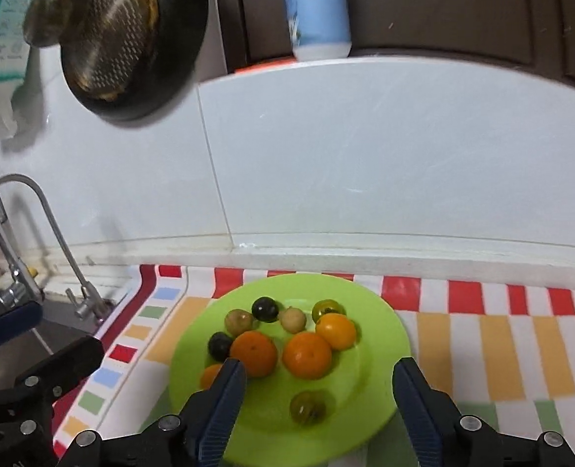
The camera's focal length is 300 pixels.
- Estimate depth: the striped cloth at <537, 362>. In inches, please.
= 7.7
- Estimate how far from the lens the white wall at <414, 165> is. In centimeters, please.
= 27.5
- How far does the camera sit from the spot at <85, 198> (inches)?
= 16.4
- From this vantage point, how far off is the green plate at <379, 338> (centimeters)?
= 25.0
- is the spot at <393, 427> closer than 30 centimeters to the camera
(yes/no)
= yes
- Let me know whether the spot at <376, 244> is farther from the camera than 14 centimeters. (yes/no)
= yes
